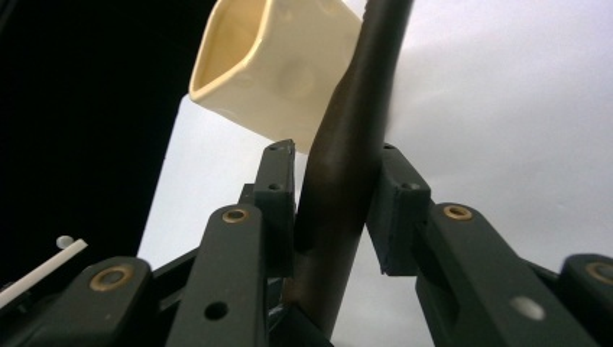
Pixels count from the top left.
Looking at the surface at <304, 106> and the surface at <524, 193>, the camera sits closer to the surface at <524, 193>.
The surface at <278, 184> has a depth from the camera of 82 mm.
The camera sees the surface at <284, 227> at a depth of 81 mm.
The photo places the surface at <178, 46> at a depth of 1251 mm.
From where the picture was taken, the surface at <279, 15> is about 153 mm away.
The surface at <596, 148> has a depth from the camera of 134 mm.
